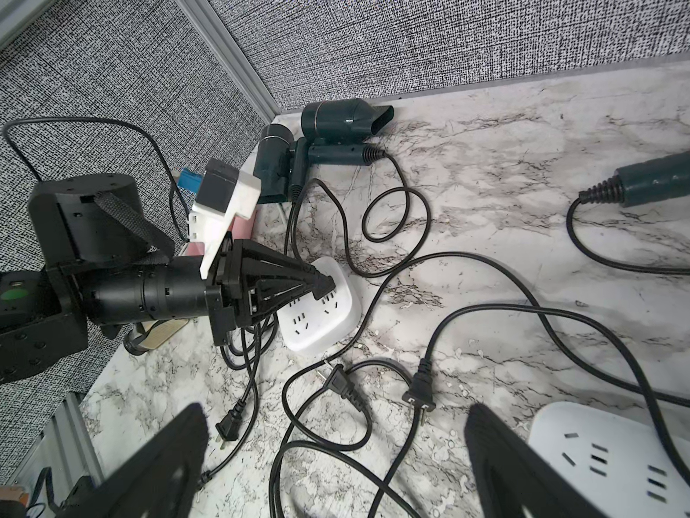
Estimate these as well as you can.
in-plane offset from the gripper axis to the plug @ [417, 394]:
6.9 cm right, 13.2 cm down
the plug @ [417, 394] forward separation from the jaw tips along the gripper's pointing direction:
12.1 cm
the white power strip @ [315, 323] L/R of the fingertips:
left
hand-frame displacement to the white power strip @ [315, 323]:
2.9 cm left, 13.2 cm down, 21.4 cm forward
